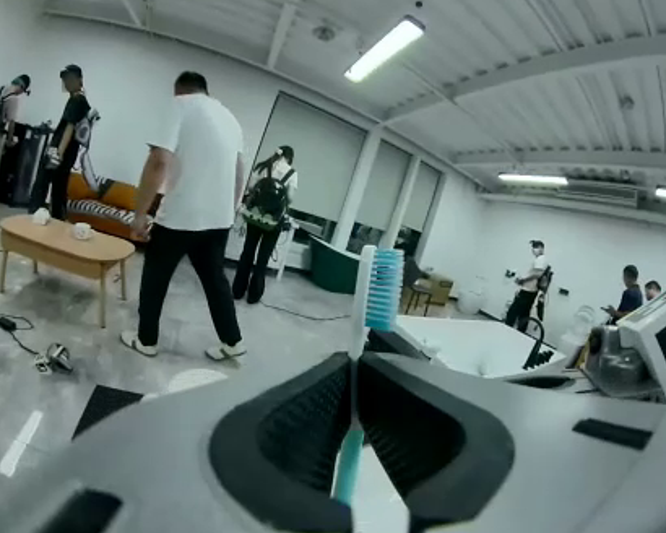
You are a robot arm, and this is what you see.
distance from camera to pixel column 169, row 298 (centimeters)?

186.9 cm

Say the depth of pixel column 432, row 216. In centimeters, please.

441.3 cm

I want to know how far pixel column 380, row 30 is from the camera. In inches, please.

64.1 in

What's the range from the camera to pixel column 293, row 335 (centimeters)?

205.8 cm

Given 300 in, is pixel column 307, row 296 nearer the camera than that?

Yes

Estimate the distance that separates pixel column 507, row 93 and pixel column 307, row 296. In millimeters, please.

3241 mm

